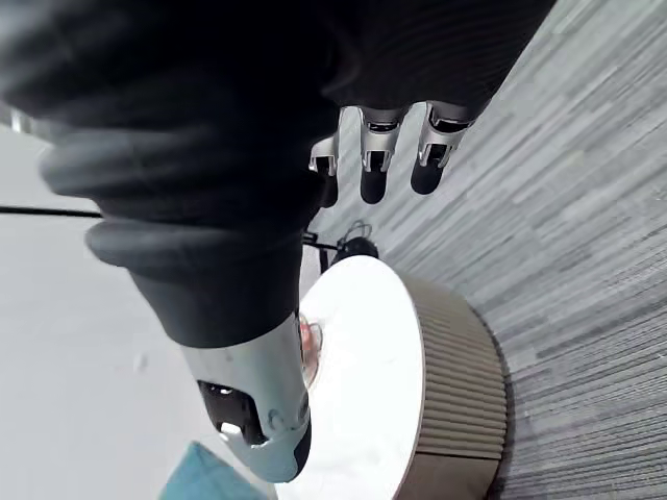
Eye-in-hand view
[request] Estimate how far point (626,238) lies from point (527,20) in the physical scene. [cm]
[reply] 74.6cm
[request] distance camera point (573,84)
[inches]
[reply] 30.5in
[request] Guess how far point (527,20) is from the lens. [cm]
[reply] 7.4cm
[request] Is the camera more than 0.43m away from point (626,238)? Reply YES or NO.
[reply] YES
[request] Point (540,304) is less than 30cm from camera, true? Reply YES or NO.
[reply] NO
